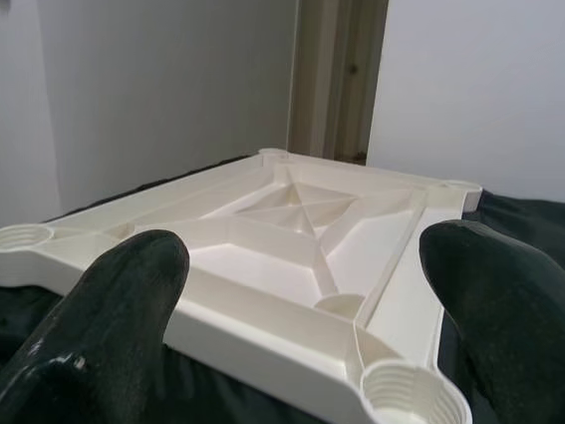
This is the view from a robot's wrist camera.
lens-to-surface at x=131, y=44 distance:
0.80 m.
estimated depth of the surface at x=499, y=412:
0.08 m.
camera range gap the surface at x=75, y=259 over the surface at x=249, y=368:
0.06 m.
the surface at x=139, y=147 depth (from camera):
0.85 m.
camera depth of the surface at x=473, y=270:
0.08 m.
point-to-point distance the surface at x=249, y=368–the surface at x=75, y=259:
0.15 m.
